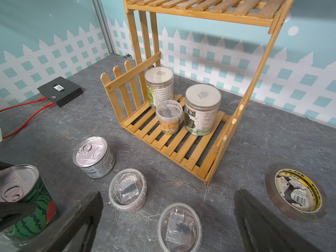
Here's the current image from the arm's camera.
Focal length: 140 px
[request] The watermelon-label tin can seen at (x=11, y=196) on the left side of the tool? Write 1 for yes and 0 for no.
[reply] 1
[request] The tape roll seen at (x=296, y=193) is on the left or the right of the end effector?
[reply] right
[request] What's the remaining forward stroke to the tape roll seen at (x=296, y=193)? (Unit: mm) A rough figure will do.
[reply] about 137 mm
[request] How far must the jaws travel forward to reach the level of the watermelon-label tin can seen at (x=11, y=196)? (Unit: mm) A rough figure will do.
[reply] about 75 mm
